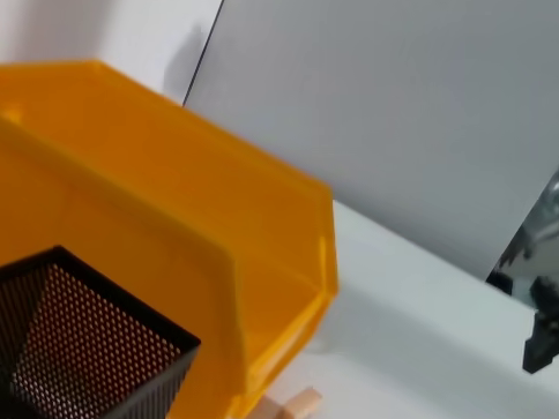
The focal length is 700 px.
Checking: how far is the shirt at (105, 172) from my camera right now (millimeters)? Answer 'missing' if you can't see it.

missing

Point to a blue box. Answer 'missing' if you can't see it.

missing

